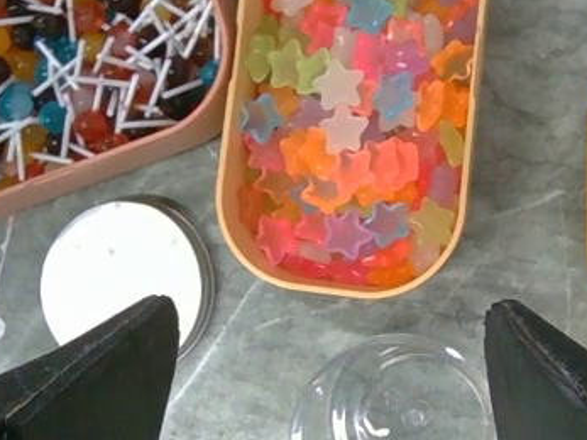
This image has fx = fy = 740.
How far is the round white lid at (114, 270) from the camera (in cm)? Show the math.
Actual span: about 8.6 cm
Endpoints: (42, 265), (216, 277)
Span in pixels = sqrt((216 - 42)^2 + (277 - 265)^2) = 174 px
Distance = focal length * actual span / span in pixels = 740 * 8.6 / 174 = 36.6 cm
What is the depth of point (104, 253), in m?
0.347
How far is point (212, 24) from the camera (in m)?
0.327
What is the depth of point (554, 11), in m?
0.324
